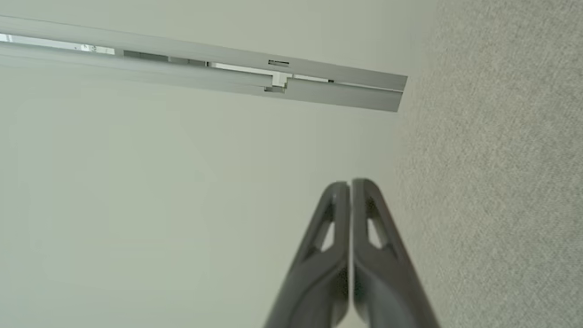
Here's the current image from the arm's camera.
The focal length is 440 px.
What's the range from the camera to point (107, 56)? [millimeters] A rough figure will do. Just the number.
759
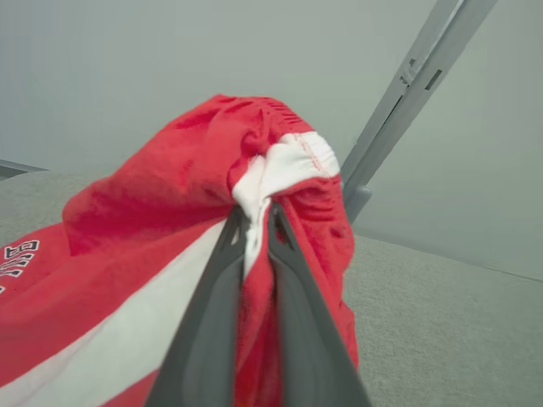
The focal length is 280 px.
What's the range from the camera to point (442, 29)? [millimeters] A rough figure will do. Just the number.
409
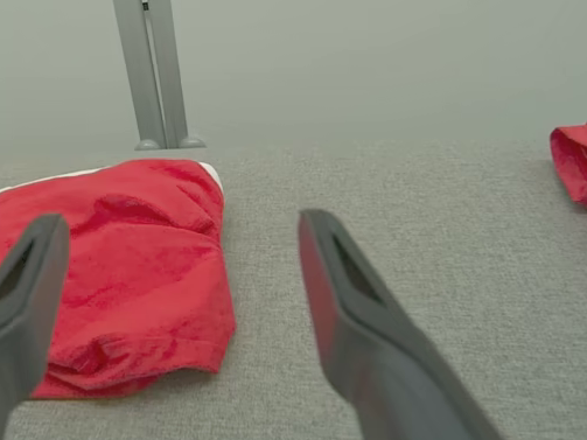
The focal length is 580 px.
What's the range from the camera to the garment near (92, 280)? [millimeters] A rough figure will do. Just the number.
278
